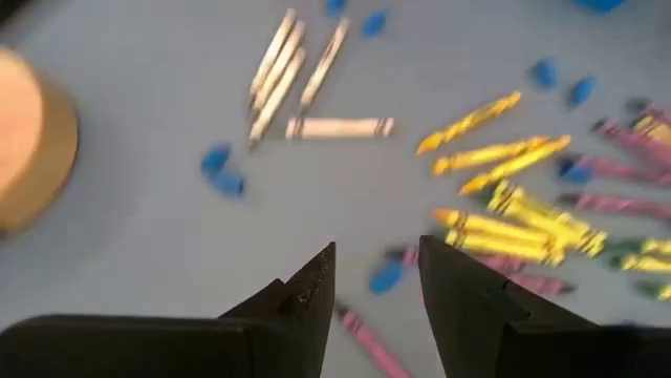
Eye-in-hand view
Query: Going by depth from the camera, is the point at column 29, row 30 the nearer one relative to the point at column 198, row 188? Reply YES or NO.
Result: NO
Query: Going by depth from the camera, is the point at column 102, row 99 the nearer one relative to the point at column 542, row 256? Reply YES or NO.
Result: NO
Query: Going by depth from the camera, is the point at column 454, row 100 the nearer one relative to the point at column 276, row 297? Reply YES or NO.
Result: NO
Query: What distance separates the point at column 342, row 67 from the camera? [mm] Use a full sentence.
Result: From the look of it, the point at column 342, row 67 is 273 millimetres from the camera.
